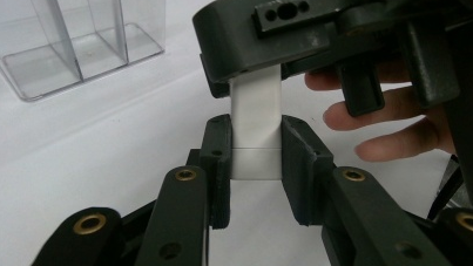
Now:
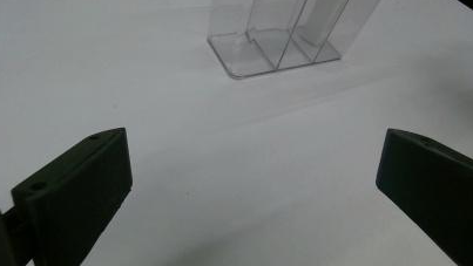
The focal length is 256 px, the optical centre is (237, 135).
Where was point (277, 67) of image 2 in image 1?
[82, 77]
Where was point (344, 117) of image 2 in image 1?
[159, 113]
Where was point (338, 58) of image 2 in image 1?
[160, 51]
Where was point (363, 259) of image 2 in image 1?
hidden
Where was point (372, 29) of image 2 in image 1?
hidden
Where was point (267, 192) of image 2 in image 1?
[55, 217]
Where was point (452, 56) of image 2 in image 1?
hidden
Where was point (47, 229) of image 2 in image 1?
on the gripper
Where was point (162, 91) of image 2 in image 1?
out of view
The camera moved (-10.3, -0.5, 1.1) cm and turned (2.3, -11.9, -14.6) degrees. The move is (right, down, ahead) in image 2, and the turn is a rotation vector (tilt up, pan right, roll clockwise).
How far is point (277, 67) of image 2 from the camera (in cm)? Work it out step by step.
Same point in image 1: (82, 77)
Lens distortion: small
Without the rotation = (82, 77) rotated by (-2.3, 11.9, 14.6) degrees = (164, 65)
Shift in x = 164 − 277 = -113 px
Pixels from centre = 164 − 237 = -73 px
Depth = (focal length × move right − pixels from centre × move ahead) / shift = (256 × (-10.3) − (-73) × 1.1) / (-113) = (-2636.8 − (-80.3)) / (-113) = -2556.5 / (-113) = 22.6 cm
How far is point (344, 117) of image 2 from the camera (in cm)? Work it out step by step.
Same point in image 1: (159, 113)
Lens distortion: small
Without the rotation = (159, 113) rotated by (-2.3, 11.9, 14.6) degrees = (220, 112)
Shift in x = 220 − 344 = -124 px
Pixels from centre = 220 − 237 = -17 px
Depth = (focal length × move right − pixels from centre × move ahead) / shift = (256 × (-10.3) − (-17) × 1.1) / (-124) = (-2636.8 − (-18.7)) / (-124) = -2618.1 / (-124) = 21.1 cm
